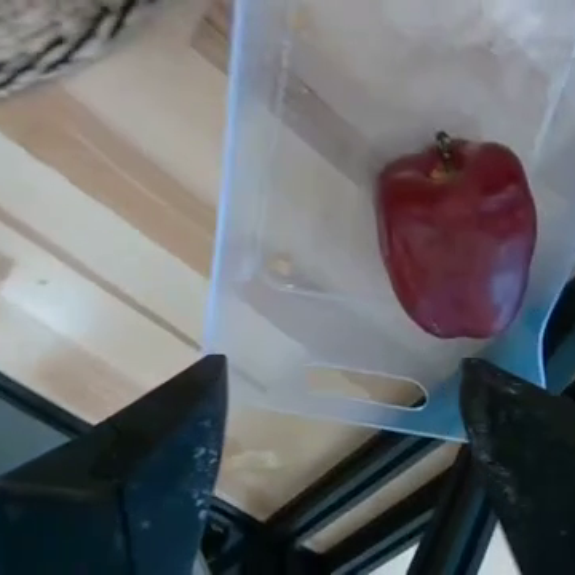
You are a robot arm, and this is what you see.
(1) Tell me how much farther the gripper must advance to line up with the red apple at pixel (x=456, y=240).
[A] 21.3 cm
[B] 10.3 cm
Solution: B
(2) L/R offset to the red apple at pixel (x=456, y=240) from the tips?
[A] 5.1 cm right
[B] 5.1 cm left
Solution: A
